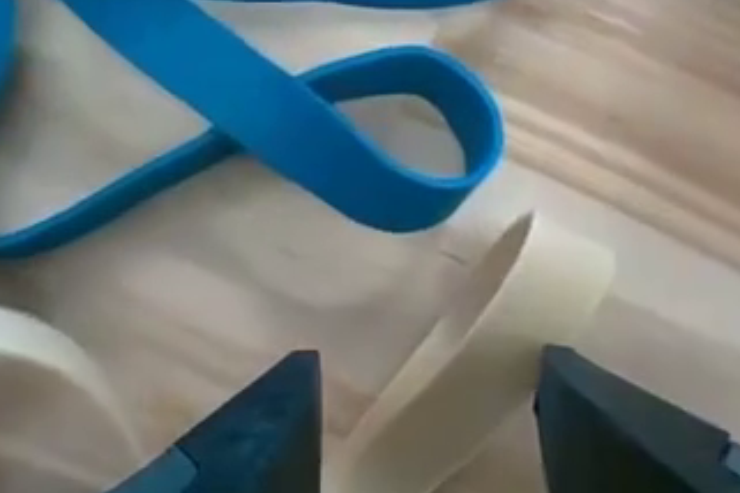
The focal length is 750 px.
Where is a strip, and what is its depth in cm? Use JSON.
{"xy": [535, 286], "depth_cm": 11.5}
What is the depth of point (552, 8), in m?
0.151
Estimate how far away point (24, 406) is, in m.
0.135
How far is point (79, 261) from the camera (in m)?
0.140
